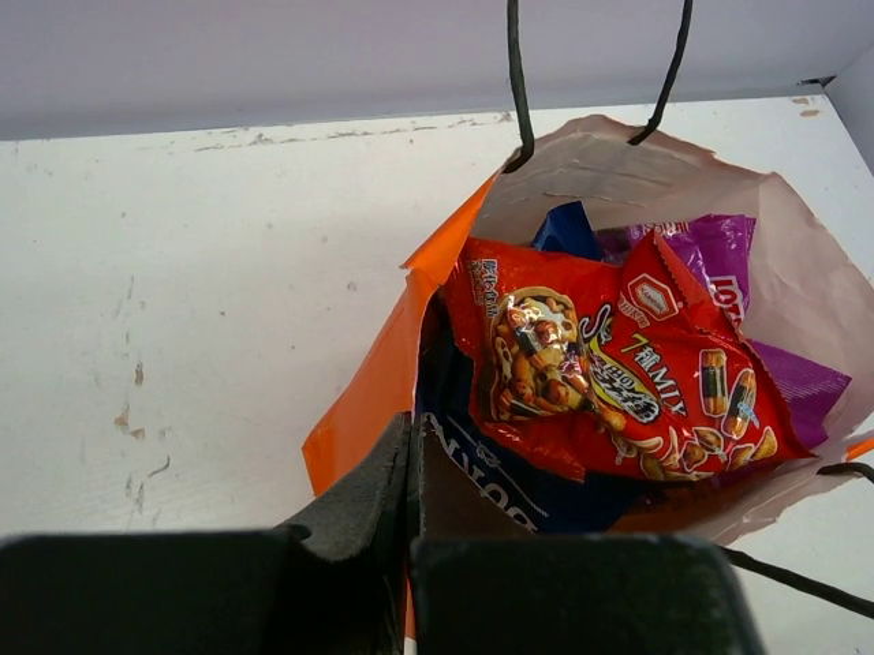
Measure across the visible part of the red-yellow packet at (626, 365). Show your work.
Physical size: about 8.2 cm
Edge pixels: (624, 263), (630, 474)
Apparent size = sqrt((630 - 624)^2 + (474 - 263)^2) = 211 px
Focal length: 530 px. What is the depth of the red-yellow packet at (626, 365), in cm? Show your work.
Distance = focal length * physical size / apparent size = 530 * 8.2 / 211 = 20.6 cm
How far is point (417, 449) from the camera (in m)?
0.112
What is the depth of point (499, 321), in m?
0.192
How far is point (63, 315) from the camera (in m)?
0.364
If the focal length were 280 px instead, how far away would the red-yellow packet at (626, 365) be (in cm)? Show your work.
Distance = focal length * physical size / apparent size = 280 * 8.2 / 211 = 10.9 cm
